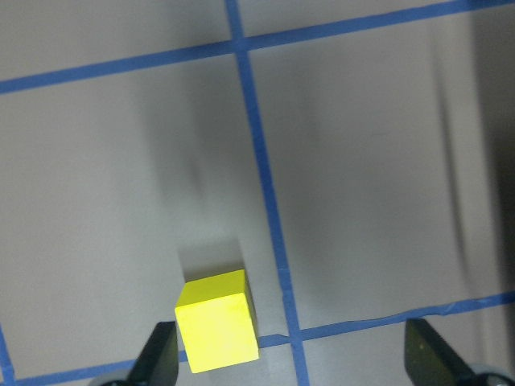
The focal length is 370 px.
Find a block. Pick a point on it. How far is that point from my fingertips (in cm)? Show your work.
Where the fingertips would meet: pixel (288, 328), depth: about 16.0 cm
Block: pixel (215, 315), depth: about 26.2 cm
Ahead = object depth - fingertip depth = 26.2 - 16.0 = 10.2 cm
Right of the fingertips: about -4.4 cm
Down from the fingertips: about 2.8 cm
Straight-line distance = sqrt(ahead^2 + right^2 + down^2) = sqrt(10.2^2 + (-4.4)^2 + 2.8^2) = 11.5 cm
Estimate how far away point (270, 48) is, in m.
0.284
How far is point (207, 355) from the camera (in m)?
0.265
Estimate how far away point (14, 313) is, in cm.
30.1
